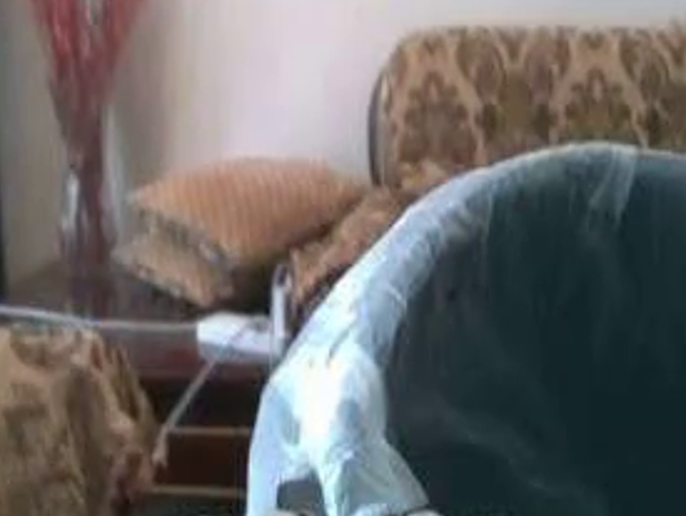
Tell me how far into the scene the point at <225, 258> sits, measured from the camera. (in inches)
Approximately 65.3 in.

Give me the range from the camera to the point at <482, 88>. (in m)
Somewhere near 1.855 m.

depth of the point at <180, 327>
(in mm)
I'd estimate 1589 mm.

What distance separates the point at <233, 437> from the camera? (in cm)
That's 144.5 cm.

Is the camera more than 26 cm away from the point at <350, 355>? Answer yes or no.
no

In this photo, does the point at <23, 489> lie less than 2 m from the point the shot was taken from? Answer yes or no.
yes

